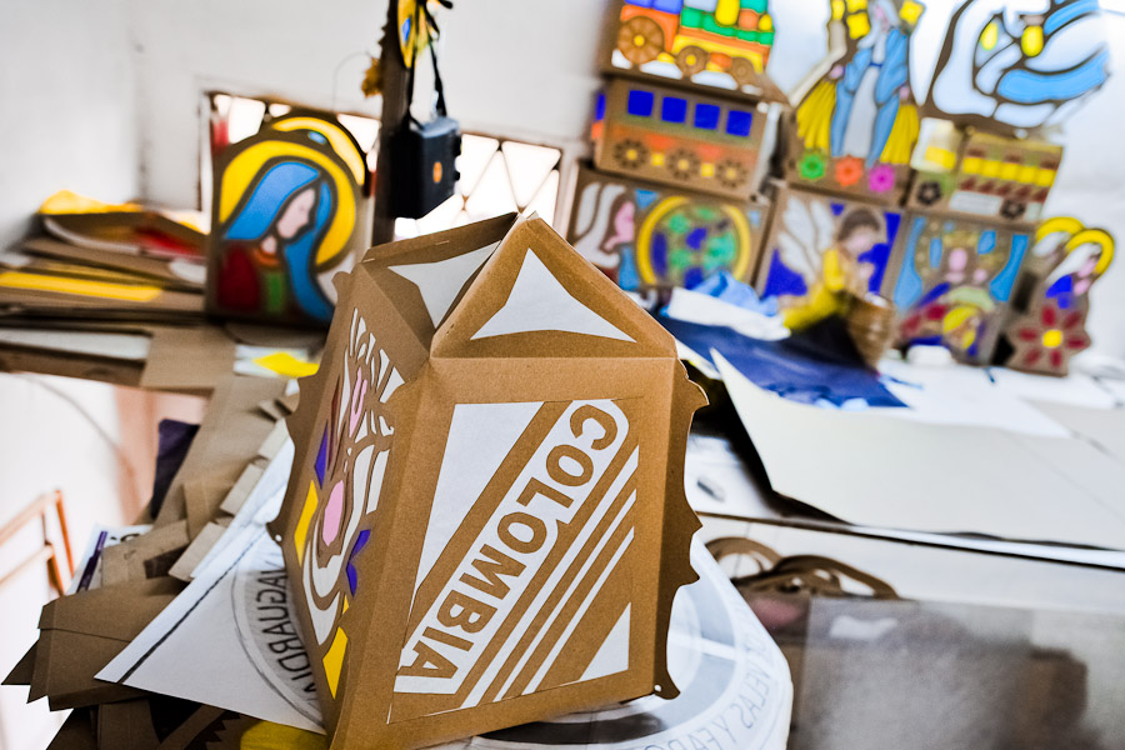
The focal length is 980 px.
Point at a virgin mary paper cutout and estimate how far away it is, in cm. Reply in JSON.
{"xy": [285, 220], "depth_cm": 119.6}
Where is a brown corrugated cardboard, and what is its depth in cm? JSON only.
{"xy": [221, 449], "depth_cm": 91.2}
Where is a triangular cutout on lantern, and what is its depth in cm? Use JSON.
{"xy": [545, 308], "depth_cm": 57.7}
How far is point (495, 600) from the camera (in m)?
0.594
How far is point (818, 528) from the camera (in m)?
1.015
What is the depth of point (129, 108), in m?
1.459
